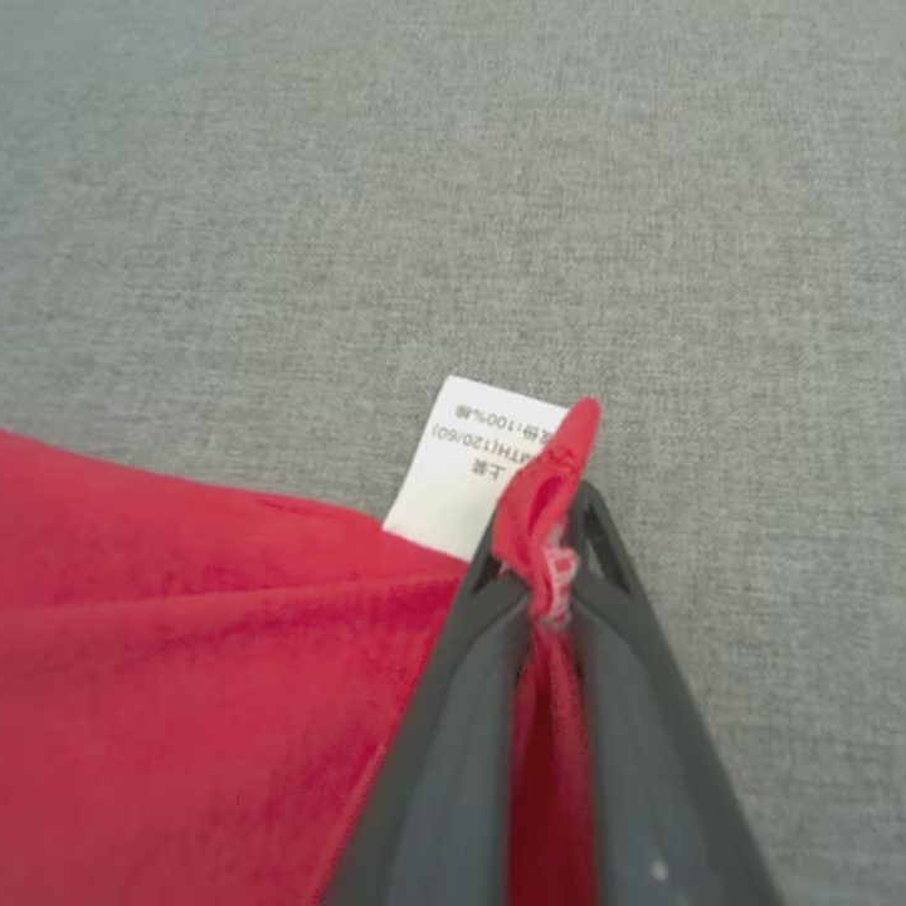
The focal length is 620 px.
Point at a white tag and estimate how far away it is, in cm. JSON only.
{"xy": [491, 425], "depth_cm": 11.2}
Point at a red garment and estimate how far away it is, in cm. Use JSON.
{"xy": [71, 652], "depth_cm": 9.3}
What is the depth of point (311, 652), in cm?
9.4
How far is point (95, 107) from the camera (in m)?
0.162
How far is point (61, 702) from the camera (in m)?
0.090
